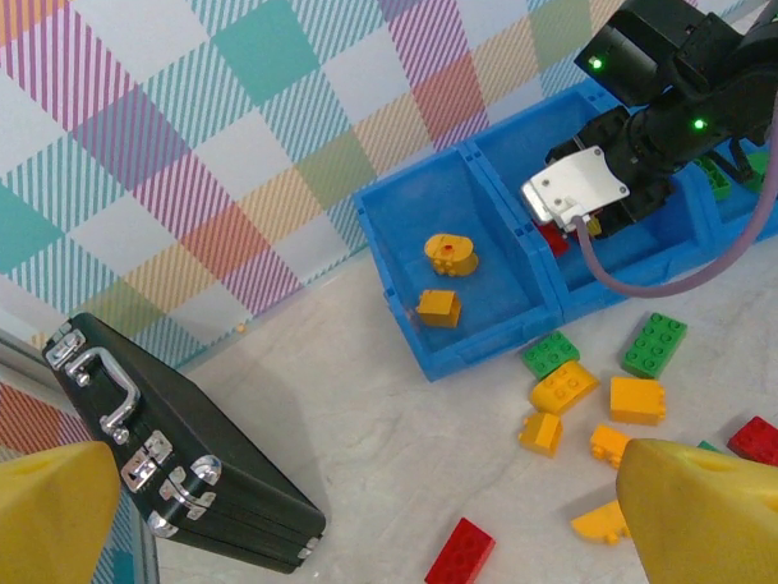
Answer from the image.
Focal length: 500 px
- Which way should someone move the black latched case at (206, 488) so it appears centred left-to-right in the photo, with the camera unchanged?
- Right
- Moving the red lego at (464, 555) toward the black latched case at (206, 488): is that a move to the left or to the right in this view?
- Left
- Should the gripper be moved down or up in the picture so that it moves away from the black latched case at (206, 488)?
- Up
